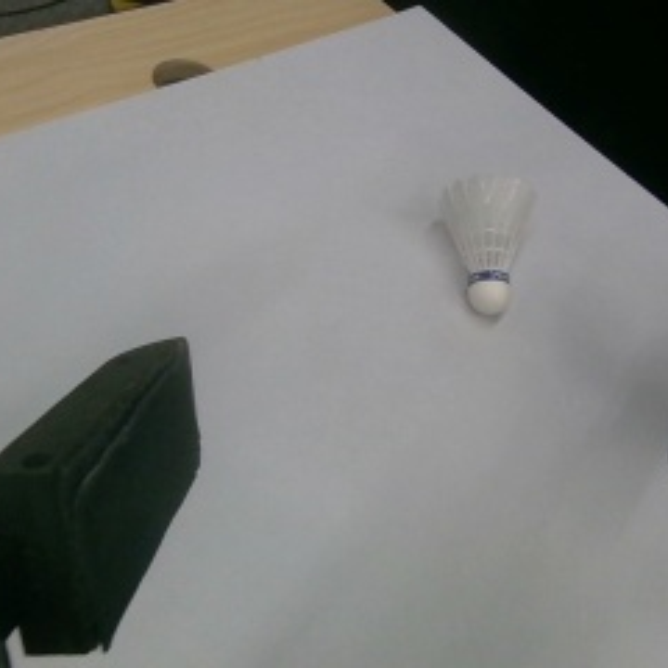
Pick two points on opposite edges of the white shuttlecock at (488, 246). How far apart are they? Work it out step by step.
True size ≈ 8.3 cm
Opposite edges: (488, 176), (488, 313)
Size in pixels = 313 - 176 = 137 px
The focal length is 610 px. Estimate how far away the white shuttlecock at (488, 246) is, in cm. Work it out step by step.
Distance from the camera = focal length × true size / size in pixels = 610 × 8.3 / 137 = 37.0 cm
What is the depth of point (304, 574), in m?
0.268
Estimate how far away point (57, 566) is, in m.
0.063
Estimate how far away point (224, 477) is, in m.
0.279
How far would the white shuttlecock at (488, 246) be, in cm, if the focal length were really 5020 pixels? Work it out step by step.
Distance from the camera = focal length × true size / size in pixels = 5020 × 8.3 / 137 = 304.1 cm
